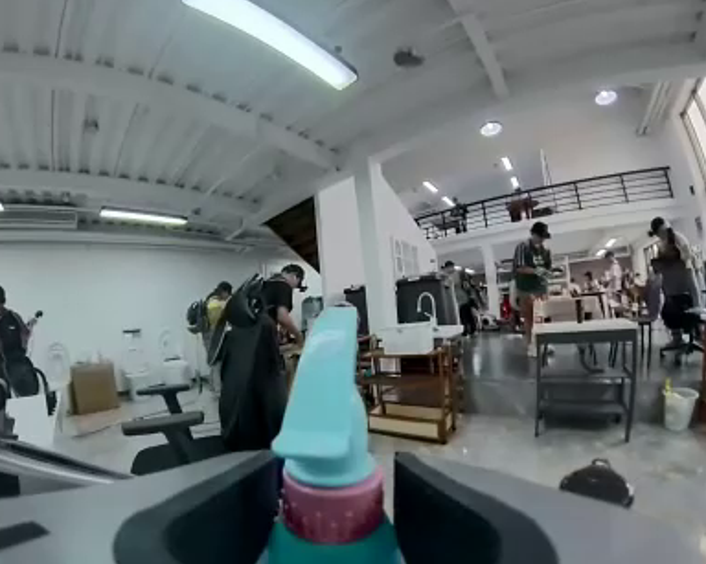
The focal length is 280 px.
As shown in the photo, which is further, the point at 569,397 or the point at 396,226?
the point at 396,226

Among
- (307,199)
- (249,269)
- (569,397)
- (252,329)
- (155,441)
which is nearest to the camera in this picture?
(252,329)

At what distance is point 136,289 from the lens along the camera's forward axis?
12.516 feet

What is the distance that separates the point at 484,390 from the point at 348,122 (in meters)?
2.86

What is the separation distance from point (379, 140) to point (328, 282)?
1.75 m

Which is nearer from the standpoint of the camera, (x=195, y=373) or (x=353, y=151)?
(x=353, y=151)

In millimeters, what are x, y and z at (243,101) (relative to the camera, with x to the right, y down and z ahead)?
(-918, -1599, 2140)

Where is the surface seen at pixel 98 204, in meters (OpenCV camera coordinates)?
(-3.535, -1.208, 3.005)

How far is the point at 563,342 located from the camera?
1.64m

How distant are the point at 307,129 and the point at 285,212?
71.59 inches

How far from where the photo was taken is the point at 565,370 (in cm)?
189.5

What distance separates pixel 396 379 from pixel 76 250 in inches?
193.02

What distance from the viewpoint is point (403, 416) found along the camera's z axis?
2197 mm

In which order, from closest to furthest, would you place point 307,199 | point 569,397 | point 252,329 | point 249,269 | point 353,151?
point 252,329 < point 569,397 < point 353,151 < point 307,199 < point 249,269

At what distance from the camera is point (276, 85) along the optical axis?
203.9 cm

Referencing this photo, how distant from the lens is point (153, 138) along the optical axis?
227.0 centimetres

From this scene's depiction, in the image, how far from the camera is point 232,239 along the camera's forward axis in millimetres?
4833

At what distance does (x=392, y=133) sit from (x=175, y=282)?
4121 millimetres

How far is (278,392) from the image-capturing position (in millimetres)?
860

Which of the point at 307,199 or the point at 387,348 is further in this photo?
the point at 307,199

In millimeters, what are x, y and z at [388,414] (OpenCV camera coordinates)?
(332, 1164, 2279)

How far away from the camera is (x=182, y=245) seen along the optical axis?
4.32 m

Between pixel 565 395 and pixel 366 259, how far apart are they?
2152mm
